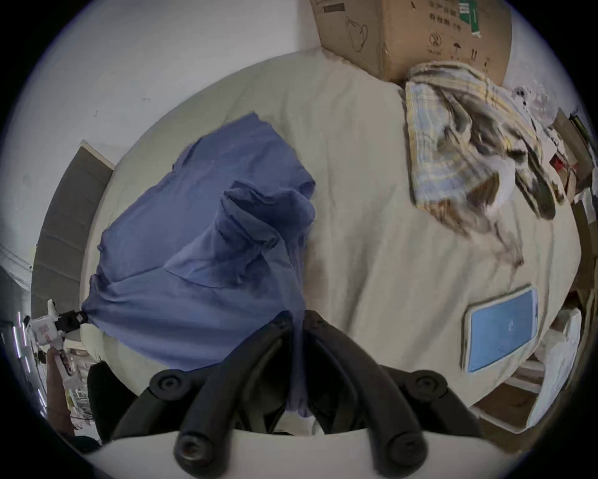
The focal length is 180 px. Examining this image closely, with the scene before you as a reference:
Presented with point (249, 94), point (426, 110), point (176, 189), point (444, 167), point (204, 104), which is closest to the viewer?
point (444, 167)

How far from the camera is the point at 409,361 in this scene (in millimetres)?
117

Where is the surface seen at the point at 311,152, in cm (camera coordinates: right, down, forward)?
(1.8, -12.0, 22.5)

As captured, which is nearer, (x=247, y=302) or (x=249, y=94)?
(x=247, y=302)

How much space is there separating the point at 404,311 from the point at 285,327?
4.65 inches

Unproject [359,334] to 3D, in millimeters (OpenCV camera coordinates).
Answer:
(55, 85, 138)

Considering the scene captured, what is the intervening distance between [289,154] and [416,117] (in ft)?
0.699

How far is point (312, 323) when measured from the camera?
8.5cm

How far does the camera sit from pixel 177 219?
0.774 ft

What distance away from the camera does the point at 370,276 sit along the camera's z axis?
155 millimetres

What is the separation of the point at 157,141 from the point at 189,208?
53.8 cm

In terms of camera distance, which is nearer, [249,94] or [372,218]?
[372,218]

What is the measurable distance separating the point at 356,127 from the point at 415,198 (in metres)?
0.145

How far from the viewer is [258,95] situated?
0.346 meters

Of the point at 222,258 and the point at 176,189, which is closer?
the point at 222,258

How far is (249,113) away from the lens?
305 millimetres

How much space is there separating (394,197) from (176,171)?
39.0cm

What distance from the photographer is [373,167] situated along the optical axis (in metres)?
0.196

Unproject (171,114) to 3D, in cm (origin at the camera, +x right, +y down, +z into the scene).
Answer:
(-63.3, -62.2, 57.6)

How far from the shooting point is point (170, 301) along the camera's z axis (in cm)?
19.4

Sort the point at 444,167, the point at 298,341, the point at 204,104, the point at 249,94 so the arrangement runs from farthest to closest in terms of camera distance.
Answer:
1. the point at 204,104
2. the point at 249,94
3. the point at 444,167
4. the point at 298,341

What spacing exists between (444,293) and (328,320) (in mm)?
119

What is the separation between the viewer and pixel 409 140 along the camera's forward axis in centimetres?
19.1
